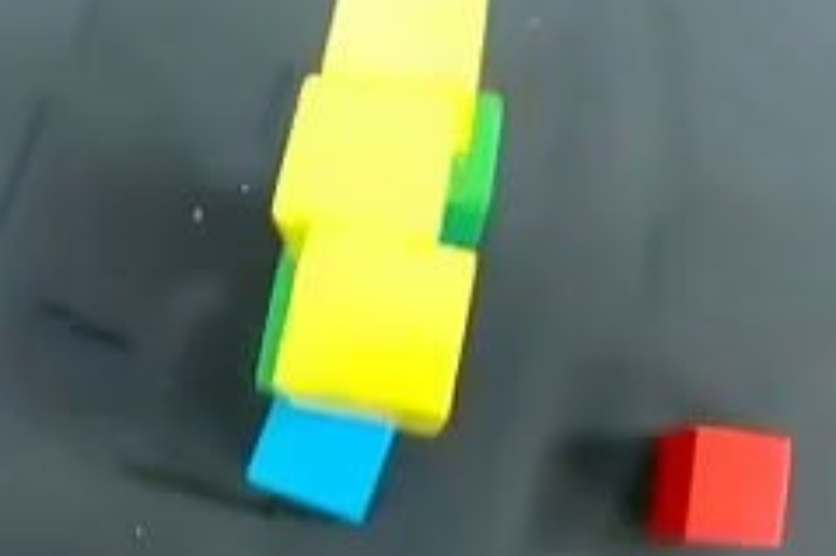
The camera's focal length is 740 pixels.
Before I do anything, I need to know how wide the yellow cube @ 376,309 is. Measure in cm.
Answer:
3.0 cm.
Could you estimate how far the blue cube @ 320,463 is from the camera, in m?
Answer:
0.179 m.
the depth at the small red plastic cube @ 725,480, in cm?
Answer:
17.0 cm.
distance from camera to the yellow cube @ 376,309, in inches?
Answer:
5.0 in.
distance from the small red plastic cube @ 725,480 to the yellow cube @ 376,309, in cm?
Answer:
11.3 cm.
